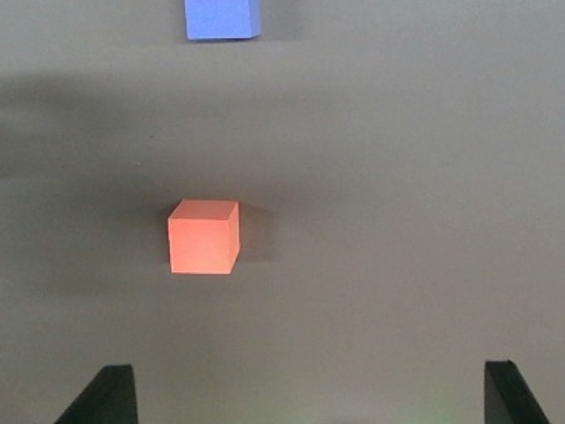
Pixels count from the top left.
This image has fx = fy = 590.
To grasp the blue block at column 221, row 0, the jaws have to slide left.
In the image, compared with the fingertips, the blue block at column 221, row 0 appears higher.
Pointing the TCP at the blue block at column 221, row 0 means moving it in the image up.
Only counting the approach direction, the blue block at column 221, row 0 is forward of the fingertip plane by 39.9 cm.
